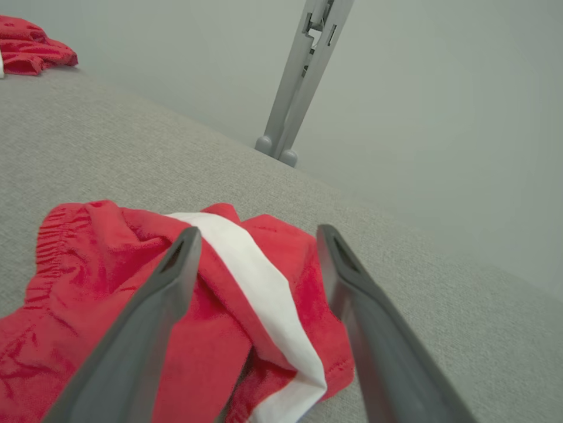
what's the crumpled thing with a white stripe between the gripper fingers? it looks like a piece of clothing made of soft red fabric.
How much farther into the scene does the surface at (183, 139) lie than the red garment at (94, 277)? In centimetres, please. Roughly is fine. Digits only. 21
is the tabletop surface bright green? no, the surface is a speckled gray.
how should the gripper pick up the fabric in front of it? pinch a raised fold gently between the fingers and lift slowly so it doesn't snag or slip.
